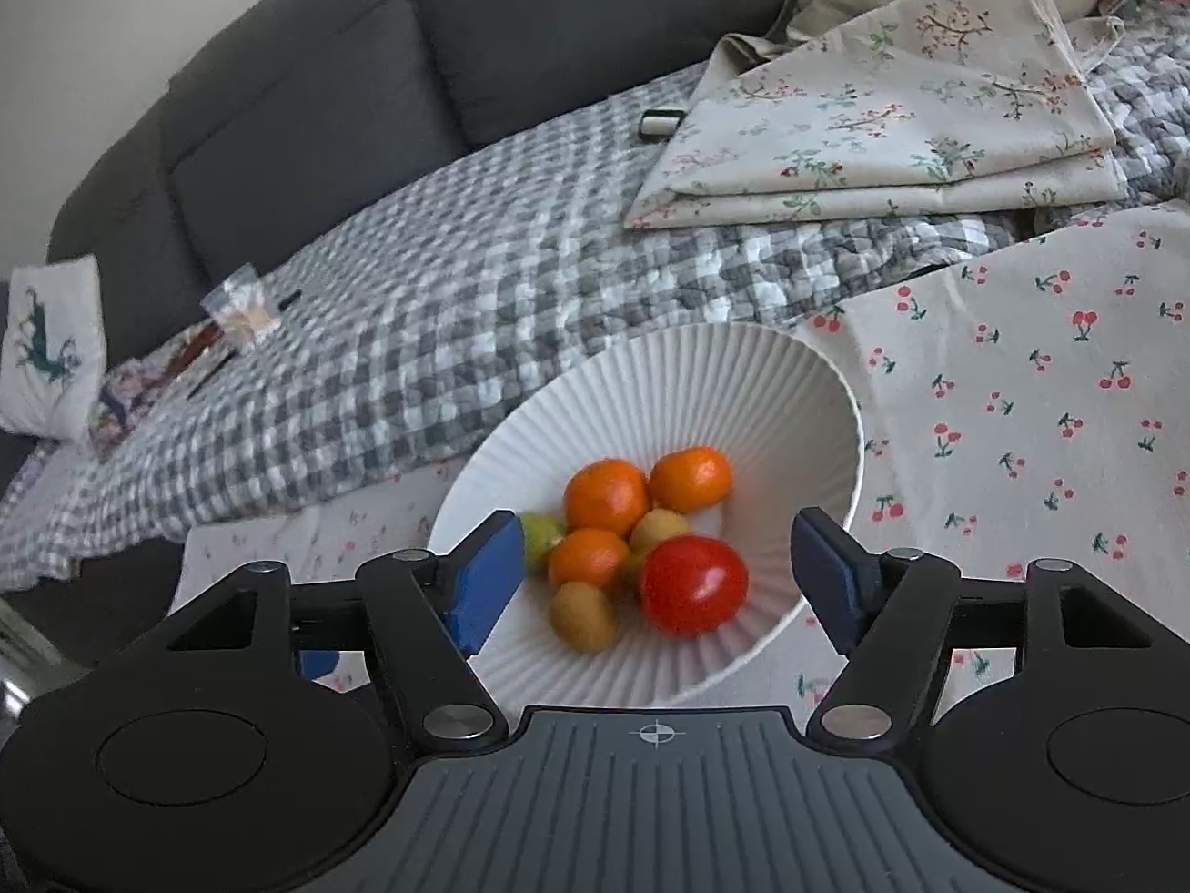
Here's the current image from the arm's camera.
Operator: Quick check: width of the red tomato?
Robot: About 3.8 centimetres.
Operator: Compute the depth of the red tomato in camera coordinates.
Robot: About 22.5 centimetres.
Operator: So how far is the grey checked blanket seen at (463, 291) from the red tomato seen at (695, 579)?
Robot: About 31.5 centimetres.
